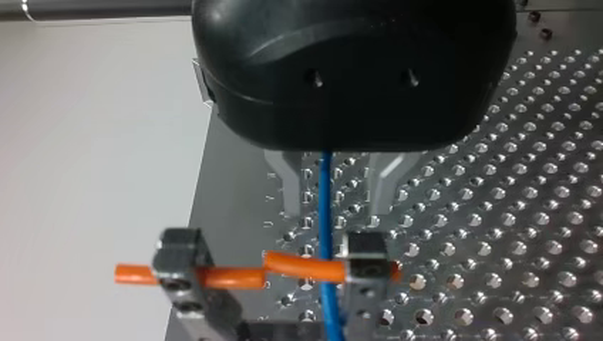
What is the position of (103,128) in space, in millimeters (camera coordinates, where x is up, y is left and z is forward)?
(43, 159, 339)

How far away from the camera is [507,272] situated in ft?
0.777

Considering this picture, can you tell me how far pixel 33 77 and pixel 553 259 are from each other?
1.440ft

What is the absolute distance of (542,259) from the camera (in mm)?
242

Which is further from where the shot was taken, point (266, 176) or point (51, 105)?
point (51, 105)

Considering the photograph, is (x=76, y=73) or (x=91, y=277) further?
(x=76, y=73)

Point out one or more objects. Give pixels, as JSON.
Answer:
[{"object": "orange band", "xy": [302, 267]}, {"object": "clip", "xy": [366, 264]}]

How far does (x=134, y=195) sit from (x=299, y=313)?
0.142 meters

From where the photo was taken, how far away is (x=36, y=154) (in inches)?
12.65

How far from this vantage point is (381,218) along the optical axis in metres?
0.262

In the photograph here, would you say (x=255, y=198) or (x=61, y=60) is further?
(x=61, y=60)

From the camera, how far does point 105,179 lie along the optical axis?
0.301 meters

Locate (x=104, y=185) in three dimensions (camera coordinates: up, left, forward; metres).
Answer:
(-0.001, 0.138, 0.297)

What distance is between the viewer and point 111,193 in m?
0.292

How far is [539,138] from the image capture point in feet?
0.990

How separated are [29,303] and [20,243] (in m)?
0.046

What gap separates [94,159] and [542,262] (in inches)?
11.86

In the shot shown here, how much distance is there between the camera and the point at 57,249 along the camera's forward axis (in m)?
0.263
